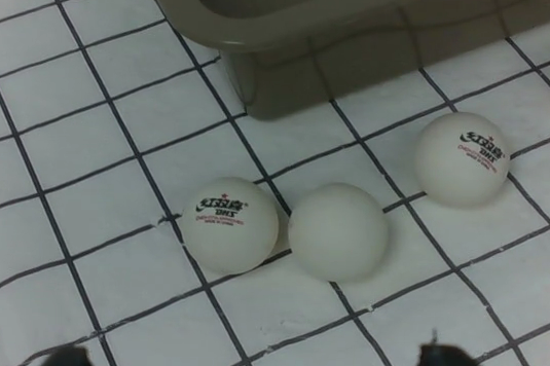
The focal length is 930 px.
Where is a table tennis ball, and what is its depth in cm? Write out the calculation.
Position in the image: (336, 221)
Opposite edges: (293, 210), (383, 255)
Size in pixels = √((383 - 293)² + (255 - 210)²) = 101 px
Physical size ≈ 3.9 cm
Distance = focal length · physical size / size in pixels = 930 · 3.9 / 101 = 35.9 cm
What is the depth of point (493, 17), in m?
0.429
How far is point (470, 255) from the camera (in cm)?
38.5
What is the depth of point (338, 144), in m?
0.425
